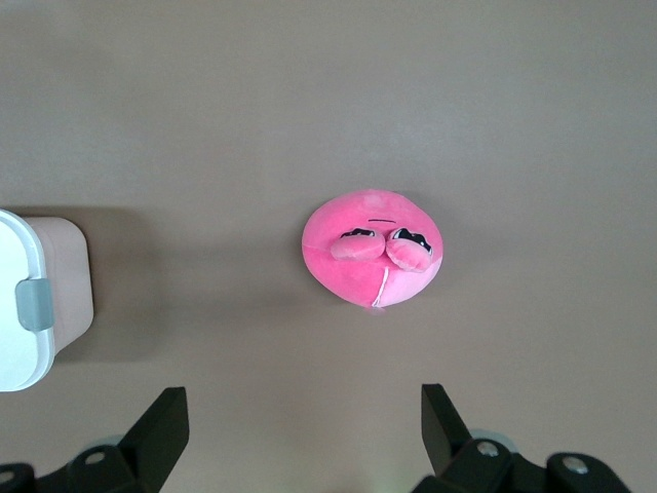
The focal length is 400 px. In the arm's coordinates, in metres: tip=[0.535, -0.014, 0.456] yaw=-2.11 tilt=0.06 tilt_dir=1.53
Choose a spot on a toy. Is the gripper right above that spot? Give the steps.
Toy: at (371, 243)
Going straight down, the gripper lands at: (334, 257)
Error right in the image ≈ 0.042 m
Error up in the image ≈ 0.023 m
Image right, in the arm's axes = (cos(yaw), sin(yaw)) = (cos(-2.11), sin(-2.11)) = (-0.513, -0.858)
Image up, in the arm's axes = (-sin(yaw), cos(yaw)) = (0.858, -0.513)
Move = error right × image right + error up × image up = 0.042 × (-0.513, -0.858) + 0.023 × (0.858, -0.513) = (-0.002, -0.048) m
New position = tip + move = (0.535, -0.014) + (-0.002, -0.048) = (0.533, -0.062) m
Distance to move = √((-0.002)² + (-0.048)²) = 0.048 m
Lined up (within 0.02 m)? 0.048 ≥ 0.02, so no
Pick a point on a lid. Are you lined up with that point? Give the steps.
Lid: at (26, 295)
Going straight down, the gripper lands at: (334, 257)
Error right in the image ≈ -0.322 m
Error up in the image ≈ -0.021 m
Image right, in the arm's axes = (cos(yaw), sin(yaw)) = (cos(-2.11), sin(-2.11)) = (-0.513, -0.858)
Image up, in the arm's axes = (-sin(yaw), cos(yaw)) = (0.858, -0.513)
Move = error right × image right + error up × image up = -0.322 × (-0.513, -0.858) + (-0.021) × (0.858, -0.513) = (0.147, 0.287) m
New position = tip + move = (0.535, -0.014) + (0.147, 0.287) = (0.682, 0.273) m
Distance to move = √(0.147² + 0.287²) = 0.322 m
Lined up (within 0.02 m)? 0.322 ≥ 0.02, so no
